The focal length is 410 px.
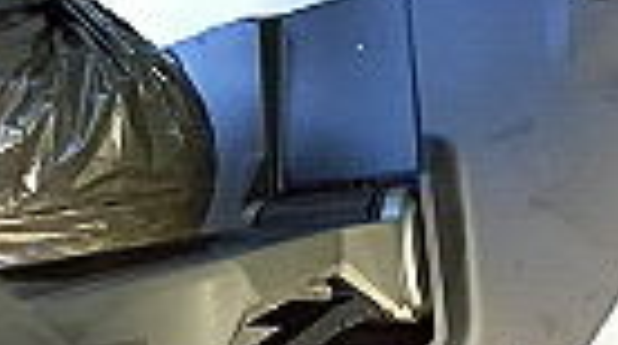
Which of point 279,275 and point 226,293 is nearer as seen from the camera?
point 226,293

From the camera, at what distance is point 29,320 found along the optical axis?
0.109 metres

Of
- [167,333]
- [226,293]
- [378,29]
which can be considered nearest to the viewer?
[167,333]

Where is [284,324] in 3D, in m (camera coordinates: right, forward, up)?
(-0.015, 0.255, -0.097)

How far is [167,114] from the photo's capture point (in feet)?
0.937

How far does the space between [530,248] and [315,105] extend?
0.298 metres

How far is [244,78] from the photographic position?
54.0 cm

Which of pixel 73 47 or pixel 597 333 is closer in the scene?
pixel 73 47

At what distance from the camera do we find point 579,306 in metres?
0.358

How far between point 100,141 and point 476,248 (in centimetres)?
33.7

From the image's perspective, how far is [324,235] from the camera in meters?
0.259

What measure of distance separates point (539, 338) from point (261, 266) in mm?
319

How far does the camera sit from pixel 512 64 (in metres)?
0.389

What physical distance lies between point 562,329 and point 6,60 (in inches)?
18.64

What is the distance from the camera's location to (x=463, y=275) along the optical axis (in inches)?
15.47

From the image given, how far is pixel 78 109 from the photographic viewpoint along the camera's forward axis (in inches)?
9.74

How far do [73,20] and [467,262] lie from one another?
381 mm

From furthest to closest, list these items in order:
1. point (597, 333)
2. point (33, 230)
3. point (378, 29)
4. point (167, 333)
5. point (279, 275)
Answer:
point (378, 29) > point (597, 333) > point (33, 230) > point (279, 275) > point (167, 333)

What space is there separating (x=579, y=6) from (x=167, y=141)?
0.379 meters

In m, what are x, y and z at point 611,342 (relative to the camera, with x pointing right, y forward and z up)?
(0.274, 0.348, -0.155)

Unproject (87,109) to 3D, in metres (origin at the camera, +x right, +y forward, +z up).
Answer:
(-0.132, 0.251, 0.037)

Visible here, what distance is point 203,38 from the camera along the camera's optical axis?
1.837ft

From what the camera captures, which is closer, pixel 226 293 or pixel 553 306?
pixel 226 293
